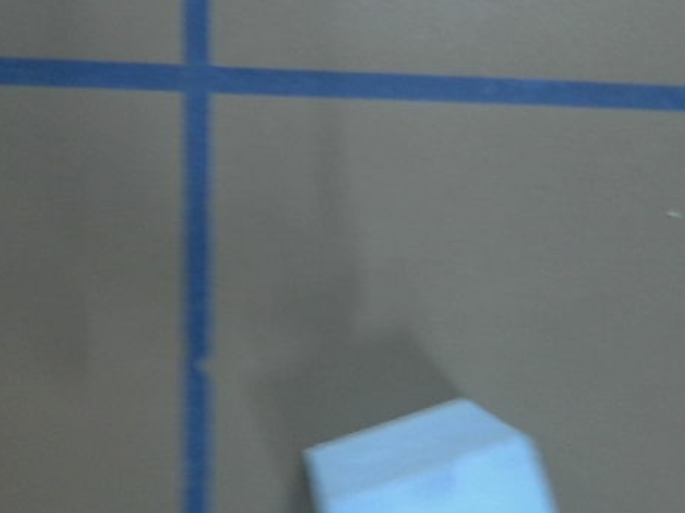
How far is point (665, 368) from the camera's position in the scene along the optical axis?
0.274 m

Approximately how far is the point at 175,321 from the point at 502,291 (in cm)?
12.5

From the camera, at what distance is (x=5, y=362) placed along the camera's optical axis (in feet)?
0.815

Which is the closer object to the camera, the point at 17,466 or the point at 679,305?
the point at 17,466

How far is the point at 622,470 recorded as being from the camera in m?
0.272

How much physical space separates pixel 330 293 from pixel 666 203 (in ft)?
0.453

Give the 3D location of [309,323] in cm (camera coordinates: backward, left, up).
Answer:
(-25.9, 1.2, -2.5)

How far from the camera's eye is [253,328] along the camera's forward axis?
10.13 inches

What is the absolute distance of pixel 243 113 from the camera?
259 mm

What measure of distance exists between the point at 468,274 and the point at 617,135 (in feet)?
0.270

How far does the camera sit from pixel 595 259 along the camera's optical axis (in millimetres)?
271

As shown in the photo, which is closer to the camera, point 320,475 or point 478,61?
point 320,475

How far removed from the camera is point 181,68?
0.843ft

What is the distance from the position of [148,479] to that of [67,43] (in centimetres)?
16.5

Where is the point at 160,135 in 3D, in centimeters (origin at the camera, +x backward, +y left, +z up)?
(-25.6, 6.9, 4.6)

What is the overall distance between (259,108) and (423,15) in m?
0.074

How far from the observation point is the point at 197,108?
25.7 centimetres

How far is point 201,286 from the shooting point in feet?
0.840

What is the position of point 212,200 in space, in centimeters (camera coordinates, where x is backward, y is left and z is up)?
(-25.7, 4.9, 2.1)

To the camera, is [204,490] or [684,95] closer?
[204,490]

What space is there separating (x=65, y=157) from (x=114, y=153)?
18 mm
